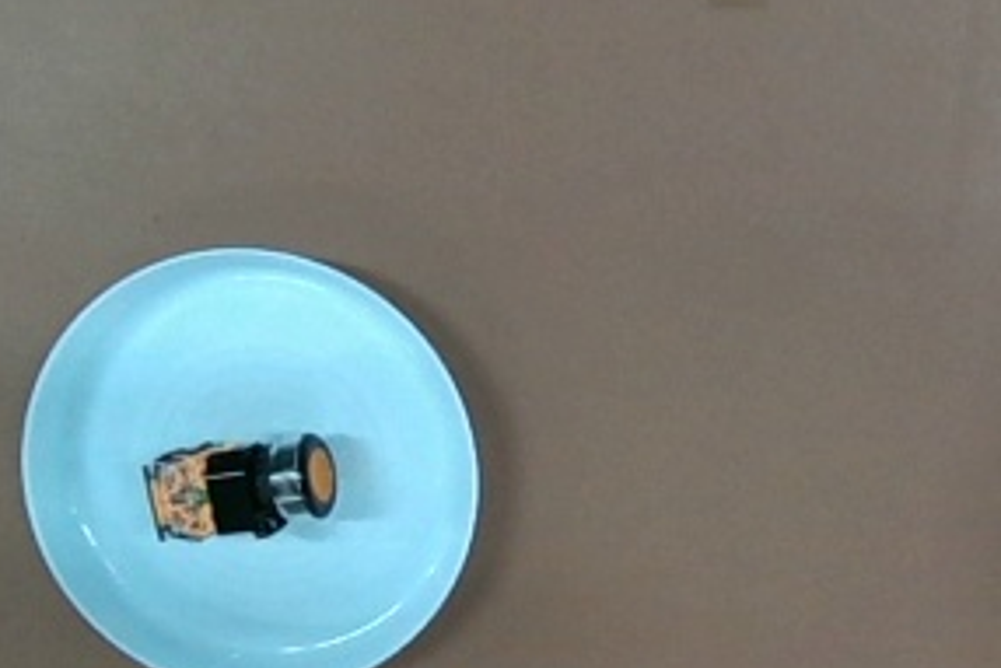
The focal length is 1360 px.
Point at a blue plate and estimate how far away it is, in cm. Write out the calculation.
Pixel: (229, 344)
Opposite edges: (22, 472), (477, 472)
Apparent span = 477 − 22 = 455 px
True span ≈ 18.8 cm
Distance = focal length × true span ÷ apparent span = 1360 × 18.8 ÷ 455 = 56.2 cm
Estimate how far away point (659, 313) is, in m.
0.552
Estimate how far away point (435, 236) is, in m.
0.548
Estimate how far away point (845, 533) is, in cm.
56.6
